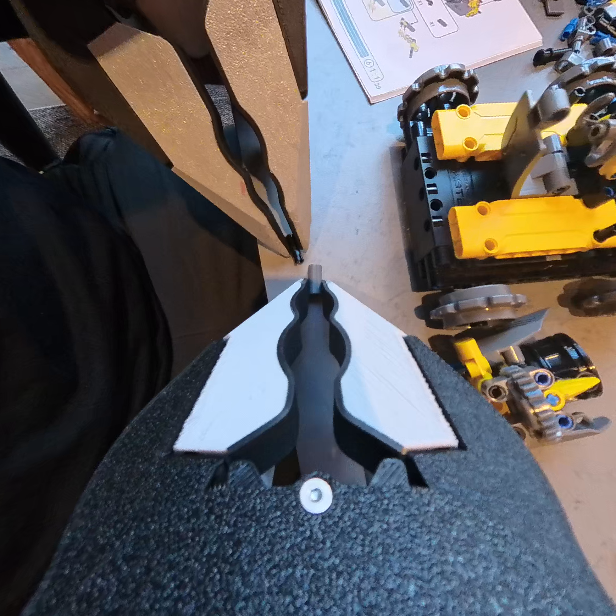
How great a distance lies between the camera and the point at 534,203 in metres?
0.12

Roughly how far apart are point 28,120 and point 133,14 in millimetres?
366

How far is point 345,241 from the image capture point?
6.32 inches

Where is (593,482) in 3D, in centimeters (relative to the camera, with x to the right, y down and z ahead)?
(14.3, 8.7, 13.6)

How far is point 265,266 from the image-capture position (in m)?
0.16

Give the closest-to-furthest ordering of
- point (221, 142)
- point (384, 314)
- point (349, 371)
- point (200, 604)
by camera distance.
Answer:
point (200, 604)
point (349, 371)
point (221, 142)
point (384, 314)

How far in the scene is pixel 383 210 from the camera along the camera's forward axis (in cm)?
16.4

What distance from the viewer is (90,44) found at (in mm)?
99

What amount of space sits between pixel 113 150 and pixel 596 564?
0.45 m

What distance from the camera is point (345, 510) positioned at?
4.9 centimetres

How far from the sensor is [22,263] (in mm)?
166

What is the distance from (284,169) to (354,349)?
84mm

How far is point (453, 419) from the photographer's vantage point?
0.07 m

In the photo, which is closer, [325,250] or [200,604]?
[200,604]

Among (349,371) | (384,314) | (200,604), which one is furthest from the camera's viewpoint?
(384,314)

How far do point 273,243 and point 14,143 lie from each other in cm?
40.2

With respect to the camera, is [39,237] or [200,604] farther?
[39,237]

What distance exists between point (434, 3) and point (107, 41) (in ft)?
0.69

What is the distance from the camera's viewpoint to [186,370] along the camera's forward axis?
8.4 centimetres

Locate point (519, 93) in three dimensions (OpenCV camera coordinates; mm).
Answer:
(135, -136, 179)

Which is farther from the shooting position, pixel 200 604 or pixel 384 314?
pixel 384 314

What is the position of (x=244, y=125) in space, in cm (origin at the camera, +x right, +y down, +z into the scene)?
(-3.7, -10.9, 17.4)

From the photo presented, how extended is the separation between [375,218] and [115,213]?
23.7 cm
